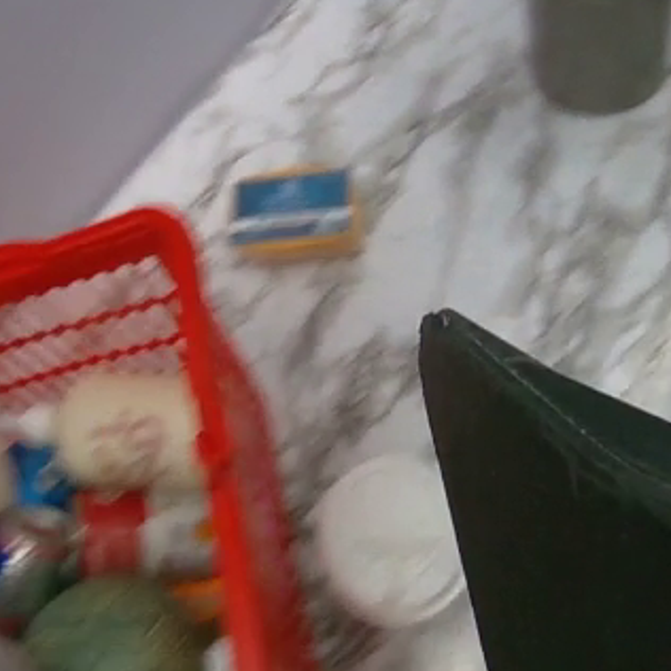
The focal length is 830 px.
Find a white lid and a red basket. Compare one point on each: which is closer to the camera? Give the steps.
White lid: at (385, 527), depth ≈ 46.7 cm
Red basket: at (107, 294), depth ≈ 56.9 cm
Comparison: 46.7 < 56.9
Answer: white lid
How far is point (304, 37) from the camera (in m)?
0.809
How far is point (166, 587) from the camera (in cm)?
51.1
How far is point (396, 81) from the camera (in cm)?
74.7
